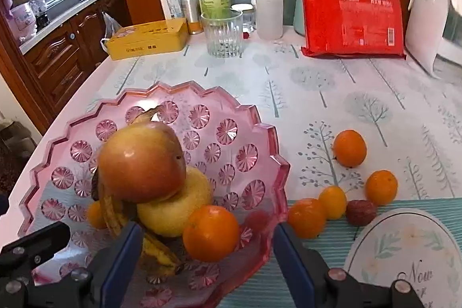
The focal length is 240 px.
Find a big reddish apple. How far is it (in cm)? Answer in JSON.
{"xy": [143, 162], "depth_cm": 15.7}
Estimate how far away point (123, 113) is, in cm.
30.2
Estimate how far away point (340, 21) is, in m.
0.364
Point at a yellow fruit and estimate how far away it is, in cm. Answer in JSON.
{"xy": [179, 210], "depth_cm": 19.8}
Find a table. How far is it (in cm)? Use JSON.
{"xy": [405, 111], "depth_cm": 31.7}
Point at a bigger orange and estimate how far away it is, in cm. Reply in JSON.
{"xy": [211, 232], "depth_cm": 17.2}
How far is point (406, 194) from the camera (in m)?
0.230
